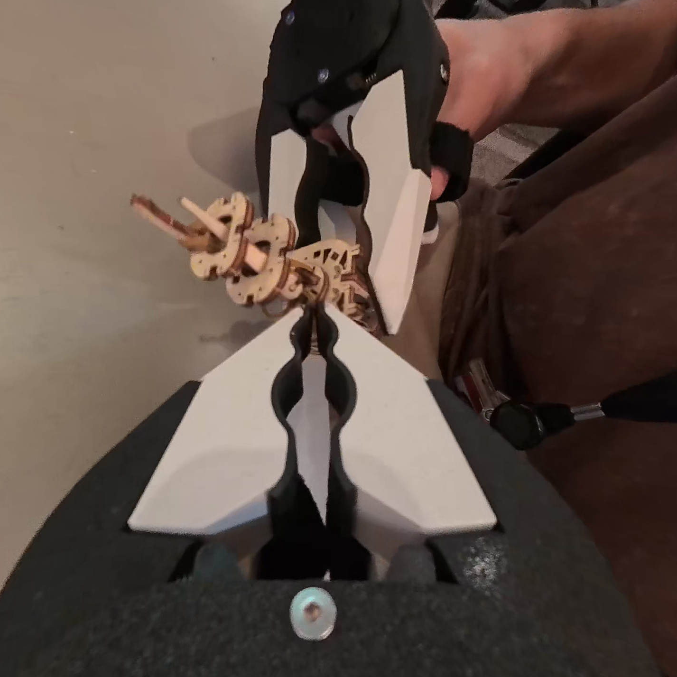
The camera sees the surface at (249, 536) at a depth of 2.6 in.
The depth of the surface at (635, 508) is 8.3 in.
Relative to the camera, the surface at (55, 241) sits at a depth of 6.8 in.
